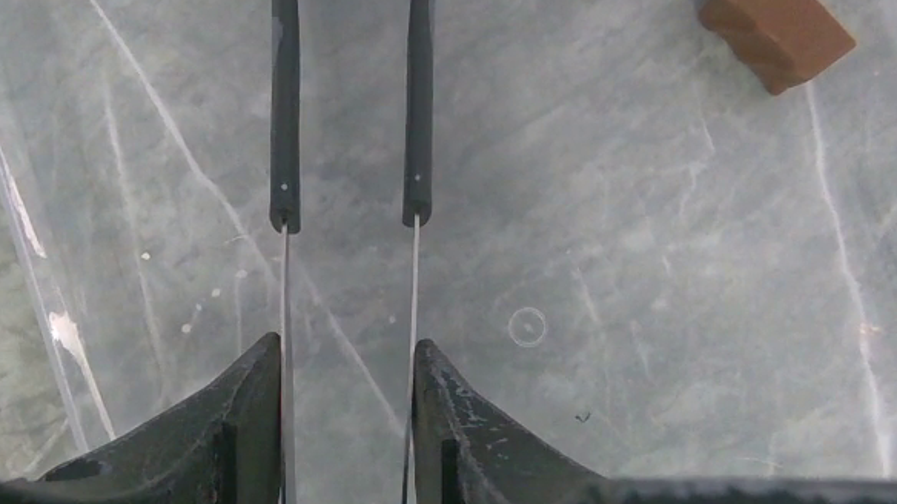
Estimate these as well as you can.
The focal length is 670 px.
<question>Should the jaws be shifted right to match up with the chocolate located at (785,36)?</question>
<answer>yep</answer>
<question>How deep is the chocolate located at (785,36) relative to the fingertips, in the gripper's pointing direction, in cm? Reply in plain English.</question>
<answer>Along the gripper's pointing direction, the chocolate located at (785,36) lies ahead of the fingertips by 7.6 centimetres.</answer>
